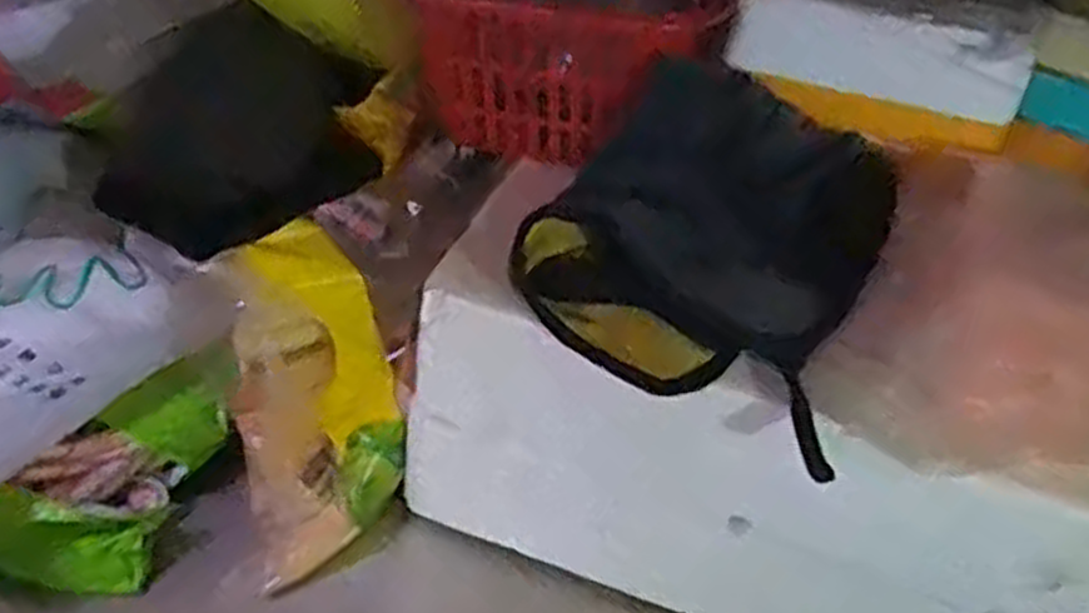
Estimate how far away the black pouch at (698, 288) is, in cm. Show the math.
Edges: (509, 267), (815, 429)
True span ≈ 16.1 cm
Apparent span = √((815 - 509)² + (429 - 267)²) = 346 px
Focal length ≈ 1000 px
Distance from the camera = focal length × true span / apparent span = 1000 × 16.1 / 346 = 46.5 cm
